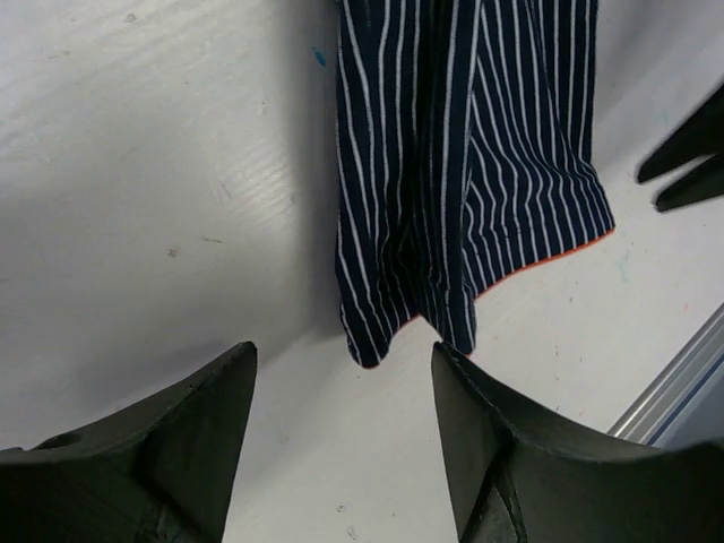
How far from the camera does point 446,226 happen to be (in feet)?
0.49

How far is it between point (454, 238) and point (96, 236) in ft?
0.36

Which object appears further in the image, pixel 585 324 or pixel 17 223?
pixel 585 324

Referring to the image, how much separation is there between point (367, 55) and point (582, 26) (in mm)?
111

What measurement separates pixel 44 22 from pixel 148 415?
9.8cm

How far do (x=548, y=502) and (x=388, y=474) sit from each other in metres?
0.19

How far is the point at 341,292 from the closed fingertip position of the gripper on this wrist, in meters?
0.02

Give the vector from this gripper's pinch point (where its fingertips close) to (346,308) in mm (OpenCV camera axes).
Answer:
(0, -12, 14)

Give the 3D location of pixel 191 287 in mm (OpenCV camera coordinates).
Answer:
(-59, 4, 145)

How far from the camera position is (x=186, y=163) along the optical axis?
132mm

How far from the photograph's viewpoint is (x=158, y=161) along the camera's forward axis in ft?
0.42

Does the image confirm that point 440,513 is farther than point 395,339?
Yes

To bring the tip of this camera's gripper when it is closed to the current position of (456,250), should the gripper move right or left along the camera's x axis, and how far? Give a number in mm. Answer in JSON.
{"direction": "right", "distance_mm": 38}

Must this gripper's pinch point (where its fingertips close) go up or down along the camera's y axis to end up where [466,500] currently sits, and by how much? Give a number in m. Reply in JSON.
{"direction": "down", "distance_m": 0.027}

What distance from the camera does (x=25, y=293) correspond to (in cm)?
12.2

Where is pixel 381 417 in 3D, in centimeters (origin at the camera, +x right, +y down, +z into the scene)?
(0.6, 6.9, 21.3)

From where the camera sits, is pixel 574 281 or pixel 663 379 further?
pixel 663 379

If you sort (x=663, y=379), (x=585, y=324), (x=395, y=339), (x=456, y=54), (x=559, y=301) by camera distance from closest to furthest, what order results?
(x=456, y=54), (x=395, y=339), (x=559, y=301), (x=585, y=324), (x=663, y=379)

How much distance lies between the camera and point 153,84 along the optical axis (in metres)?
0.12

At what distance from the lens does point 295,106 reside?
143mm

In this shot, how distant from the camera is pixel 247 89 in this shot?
0.440 feet

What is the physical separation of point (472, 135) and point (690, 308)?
1.008 ft

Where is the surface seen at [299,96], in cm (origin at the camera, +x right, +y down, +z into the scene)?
(-2.3, -5.8, 14.3)

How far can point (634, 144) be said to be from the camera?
0.809 ft

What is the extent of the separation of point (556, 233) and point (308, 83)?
0.13 meters

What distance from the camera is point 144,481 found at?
7.1cm

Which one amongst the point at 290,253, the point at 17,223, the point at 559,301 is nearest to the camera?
the point at 17,223
